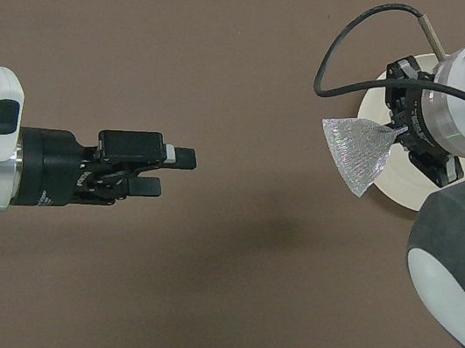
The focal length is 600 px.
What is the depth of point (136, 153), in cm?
56.6
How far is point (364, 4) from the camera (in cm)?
89.0
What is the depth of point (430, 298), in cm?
36.1
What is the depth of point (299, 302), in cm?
83.6
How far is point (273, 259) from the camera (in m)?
0.842
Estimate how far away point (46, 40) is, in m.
0.874
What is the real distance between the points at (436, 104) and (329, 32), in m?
0.447
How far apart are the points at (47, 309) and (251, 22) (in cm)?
49.2
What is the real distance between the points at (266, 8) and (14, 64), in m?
0.375
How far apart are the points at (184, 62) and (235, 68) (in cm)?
7.5
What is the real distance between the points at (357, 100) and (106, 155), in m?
0.400
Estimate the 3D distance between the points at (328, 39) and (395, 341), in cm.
43.8
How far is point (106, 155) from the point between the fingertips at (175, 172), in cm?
11.8
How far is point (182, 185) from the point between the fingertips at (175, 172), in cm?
19.3
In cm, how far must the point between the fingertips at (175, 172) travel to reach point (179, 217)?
20.2
